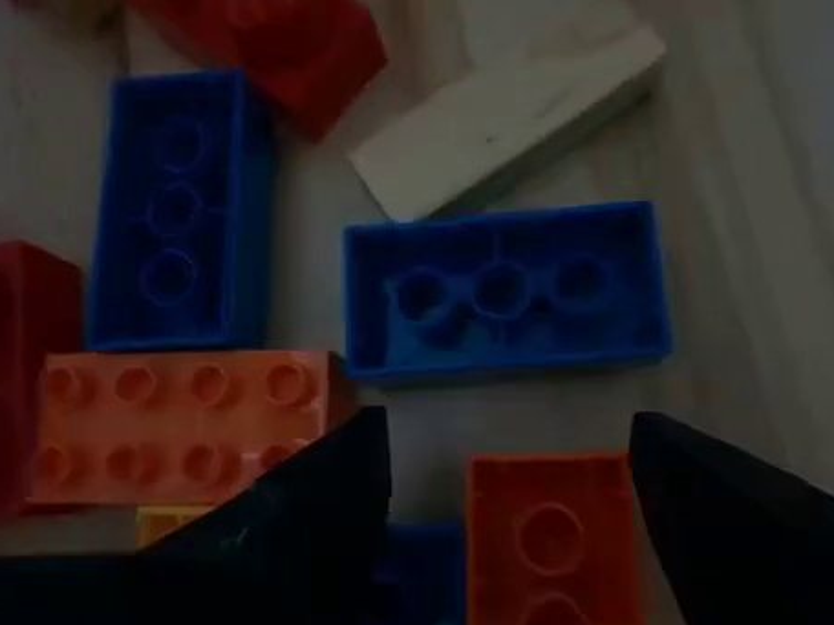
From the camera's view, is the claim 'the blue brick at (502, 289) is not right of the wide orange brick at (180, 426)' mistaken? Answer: Yes
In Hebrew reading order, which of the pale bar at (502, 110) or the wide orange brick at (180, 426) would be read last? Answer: The wide orange brick
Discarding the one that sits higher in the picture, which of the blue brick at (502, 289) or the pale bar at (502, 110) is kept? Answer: The blue brick
